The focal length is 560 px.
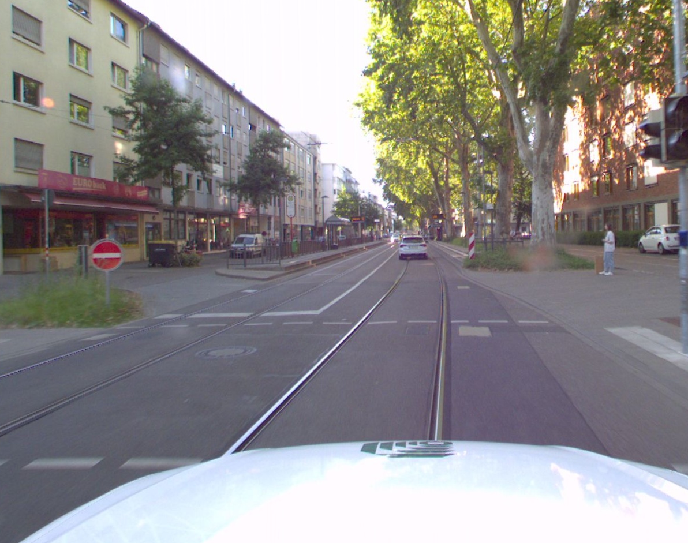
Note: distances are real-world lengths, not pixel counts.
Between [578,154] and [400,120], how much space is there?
17686 millimetres

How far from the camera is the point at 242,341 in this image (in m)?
8.51

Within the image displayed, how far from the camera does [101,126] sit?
31382mm

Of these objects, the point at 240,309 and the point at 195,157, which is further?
the point at 195,157

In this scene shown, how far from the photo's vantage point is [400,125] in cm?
5030

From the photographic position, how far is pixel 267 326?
9.83 meters

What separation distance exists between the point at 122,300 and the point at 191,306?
1.42 metres

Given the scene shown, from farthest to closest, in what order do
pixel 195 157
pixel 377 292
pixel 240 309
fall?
pixel 195 157, pixel 377 292, pixel 240 309

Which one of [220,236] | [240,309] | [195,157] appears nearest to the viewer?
[240,309]

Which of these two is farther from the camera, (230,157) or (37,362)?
(230,157)

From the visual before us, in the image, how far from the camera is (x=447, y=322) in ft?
31.2

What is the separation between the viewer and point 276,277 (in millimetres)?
20610

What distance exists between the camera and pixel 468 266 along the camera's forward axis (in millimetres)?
21179

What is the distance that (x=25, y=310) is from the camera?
1150 cm

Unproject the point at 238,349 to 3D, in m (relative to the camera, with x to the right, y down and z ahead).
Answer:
(-1.40, 1.04, 8.00)

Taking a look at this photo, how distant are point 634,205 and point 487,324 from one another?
3564 cm

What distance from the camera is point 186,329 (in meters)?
9.91

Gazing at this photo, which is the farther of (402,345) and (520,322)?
(520,322)

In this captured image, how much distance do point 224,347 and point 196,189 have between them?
38.2 meters

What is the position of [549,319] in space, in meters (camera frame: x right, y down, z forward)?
(3.65, 0.84, 9.62)

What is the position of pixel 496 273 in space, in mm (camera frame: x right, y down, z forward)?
(5344, 44, 18992)

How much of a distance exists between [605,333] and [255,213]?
1926 inches

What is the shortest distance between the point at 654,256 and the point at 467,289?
620 inches
